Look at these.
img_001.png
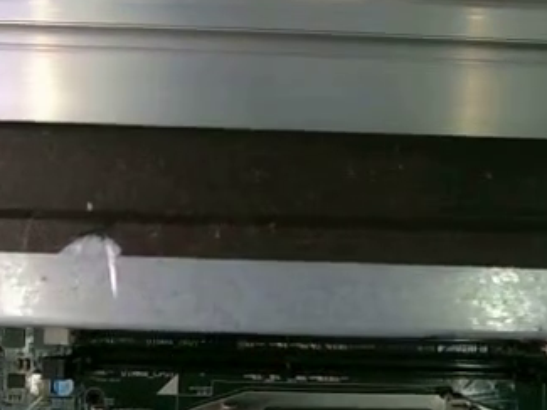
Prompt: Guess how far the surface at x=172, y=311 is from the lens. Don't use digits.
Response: six centimetres

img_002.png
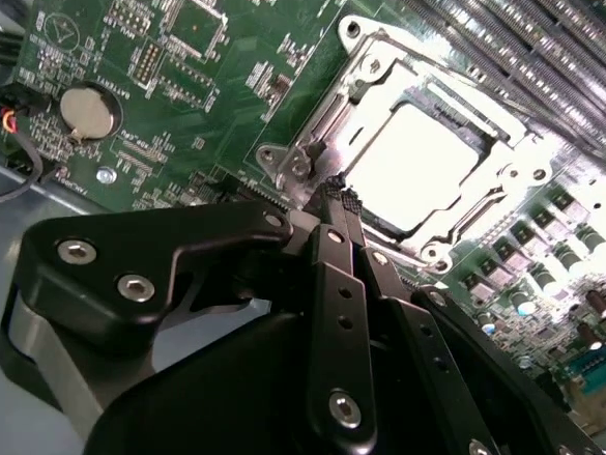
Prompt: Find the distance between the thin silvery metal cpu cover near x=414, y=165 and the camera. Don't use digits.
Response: sixteen centimetres

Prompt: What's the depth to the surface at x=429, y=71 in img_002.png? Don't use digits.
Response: fourteen centimetres

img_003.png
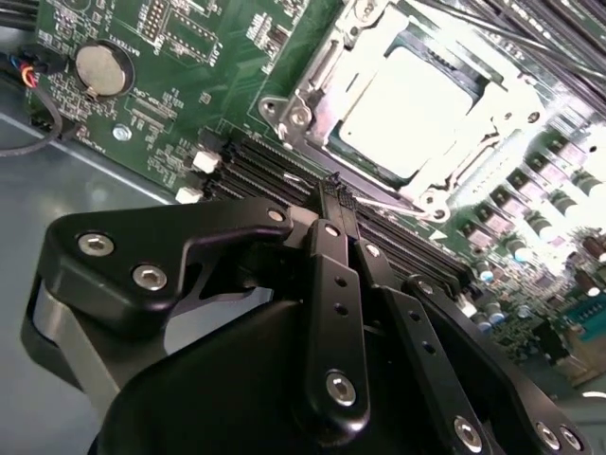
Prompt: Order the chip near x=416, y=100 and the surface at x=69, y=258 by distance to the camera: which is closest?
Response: the surface at x=69, y=258

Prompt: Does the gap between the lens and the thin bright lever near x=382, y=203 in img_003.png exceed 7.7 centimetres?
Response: yes

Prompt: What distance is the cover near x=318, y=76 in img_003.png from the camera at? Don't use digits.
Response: fifteen centimetres

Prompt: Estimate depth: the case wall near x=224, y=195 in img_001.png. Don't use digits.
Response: six centimetres

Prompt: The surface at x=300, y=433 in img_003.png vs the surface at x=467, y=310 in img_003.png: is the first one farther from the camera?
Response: no

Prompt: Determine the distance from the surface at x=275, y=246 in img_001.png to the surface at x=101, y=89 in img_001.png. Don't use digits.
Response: nineteen centimetres

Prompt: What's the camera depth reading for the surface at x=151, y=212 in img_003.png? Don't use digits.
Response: nine centimetres

